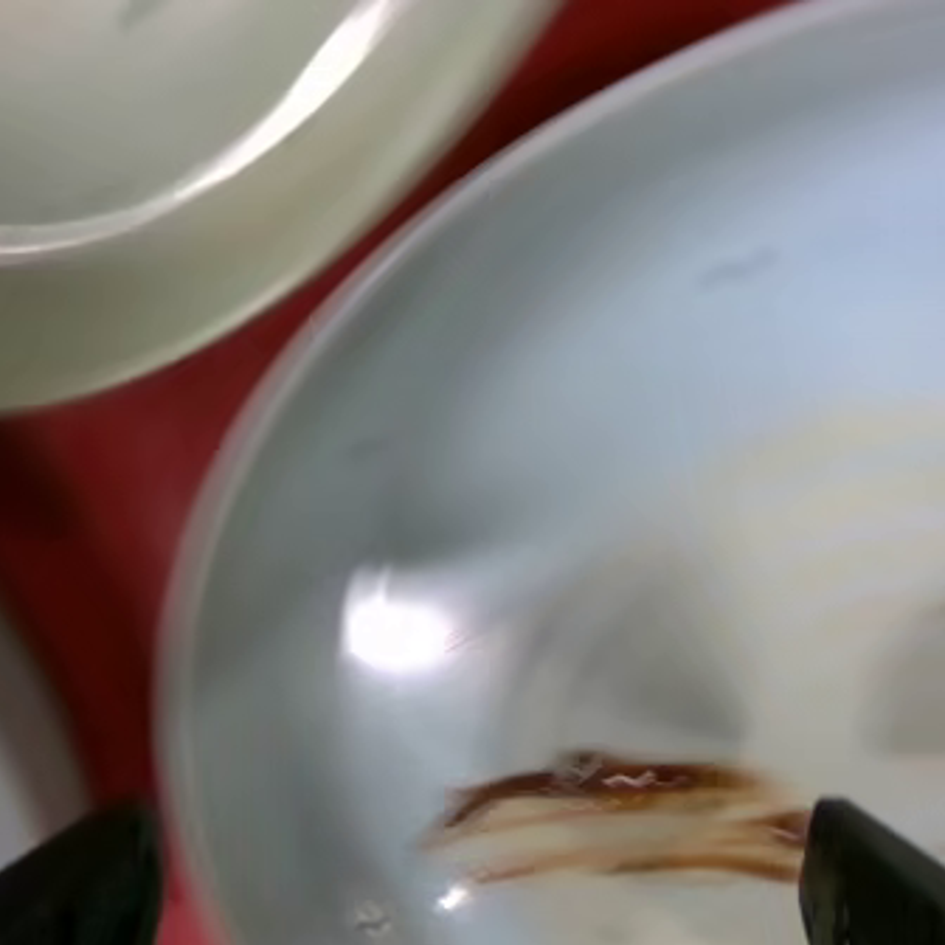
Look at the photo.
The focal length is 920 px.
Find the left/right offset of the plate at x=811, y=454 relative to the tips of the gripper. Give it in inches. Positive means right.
1.4
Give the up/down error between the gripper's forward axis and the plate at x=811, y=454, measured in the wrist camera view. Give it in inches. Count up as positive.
1.4
